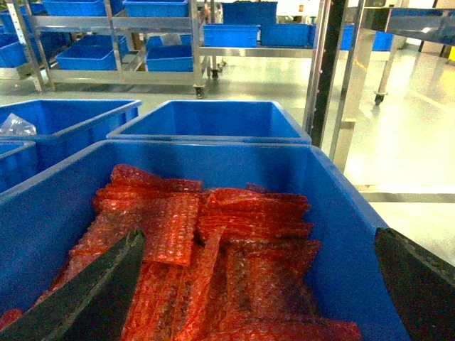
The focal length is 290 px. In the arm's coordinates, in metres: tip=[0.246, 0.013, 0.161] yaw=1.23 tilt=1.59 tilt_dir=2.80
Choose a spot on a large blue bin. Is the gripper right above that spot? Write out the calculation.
Large blue bin: at (51, 204)
Where the gripper would land: below the image
Gap right in the image: about -0.215 m
Gap up in the image: about 0.182 m
Image right, in the arm's axes = (cos(yaw), sin(yaw)) = (cos(1.23), sin(1.23)) = (0.334, 0.942)
Image up, in the arm's axes = (-sin(yaw), cos(yaw)) = (-0.942, 0.334)
Move = gap right * image right + gap up * image up = -0.215 * (0.334, 0.942) + 0.182 * (-0.942, 0.334) = (-0.243, -0.142) m
Target = tip + move = (0.246, 0.013) + (-0.243, -0.142) = (0.003, -0.129) m
Length of the move = sqrt((-0.243)^2 + (-0.142)^2) = 0.281 m
Lined up (within 0.02 m)? 0.281 >= 0.02, so no
